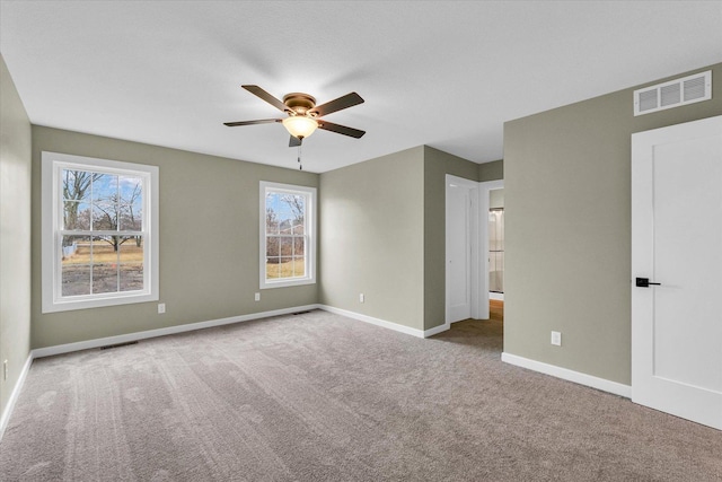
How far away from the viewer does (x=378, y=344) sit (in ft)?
13.6

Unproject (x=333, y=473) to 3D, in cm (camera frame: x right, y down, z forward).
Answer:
(-15, 129, 186)

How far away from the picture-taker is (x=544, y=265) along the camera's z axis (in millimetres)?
3283

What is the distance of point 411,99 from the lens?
3.04 metres

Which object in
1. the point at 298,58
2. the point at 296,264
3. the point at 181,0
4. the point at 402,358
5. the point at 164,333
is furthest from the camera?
the point at 296,264

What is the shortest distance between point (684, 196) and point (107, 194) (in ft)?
19.2

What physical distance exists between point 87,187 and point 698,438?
6.19m

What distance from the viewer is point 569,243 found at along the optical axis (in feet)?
10.2

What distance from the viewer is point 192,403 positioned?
2.66m

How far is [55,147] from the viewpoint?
12.4 ft

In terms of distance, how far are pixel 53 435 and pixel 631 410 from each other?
13.4 feet

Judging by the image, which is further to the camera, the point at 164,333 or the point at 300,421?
the point at 164,333

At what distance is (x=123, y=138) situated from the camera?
4172mm

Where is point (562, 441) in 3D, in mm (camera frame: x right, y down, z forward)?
(1289, 1285, 2146)

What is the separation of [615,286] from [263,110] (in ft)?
11.6

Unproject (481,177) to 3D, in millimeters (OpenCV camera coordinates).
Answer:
(1977, -1040, 5520)

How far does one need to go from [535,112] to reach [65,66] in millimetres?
3979

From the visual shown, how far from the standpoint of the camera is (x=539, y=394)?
110 inches

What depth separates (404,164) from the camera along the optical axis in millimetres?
4703

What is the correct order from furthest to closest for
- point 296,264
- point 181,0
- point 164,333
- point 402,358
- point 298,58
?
point 296,264
point 164,333
point 402,358
point 298,58
point 181,0

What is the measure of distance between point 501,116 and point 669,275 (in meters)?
1.99

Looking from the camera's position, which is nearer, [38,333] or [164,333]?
[38,333]

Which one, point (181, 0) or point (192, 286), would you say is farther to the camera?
point (192, 286)
